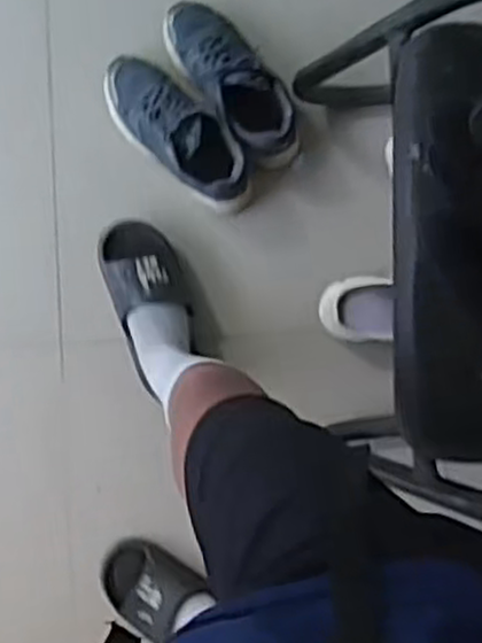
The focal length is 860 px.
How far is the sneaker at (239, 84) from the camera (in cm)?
131.4
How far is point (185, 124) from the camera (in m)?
1.248
